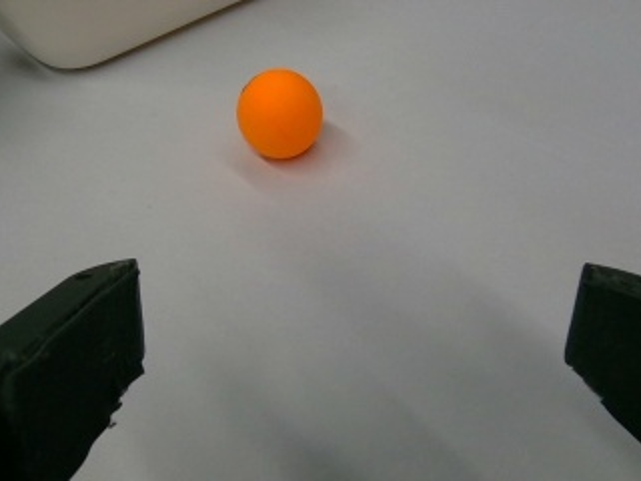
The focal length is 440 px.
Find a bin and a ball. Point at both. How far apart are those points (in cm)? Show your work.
Bin: at (97, 25), depth ≈ 26.3 cm
Ball: at (279, 113), depth ≈ 18.8 cm
Difference in the image plane ≈ 13.9 cm
Depth difference = 26.3 − 18.8 = 7.5 cm
Straight-line distance = √(difference in the image plane² + depth difference²) = √(13.9² + 7.5²) = 15.8 cm
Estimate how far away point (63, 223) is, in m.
0.199
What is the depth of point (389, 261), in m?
0.171
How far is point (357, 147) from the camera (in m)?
0.216
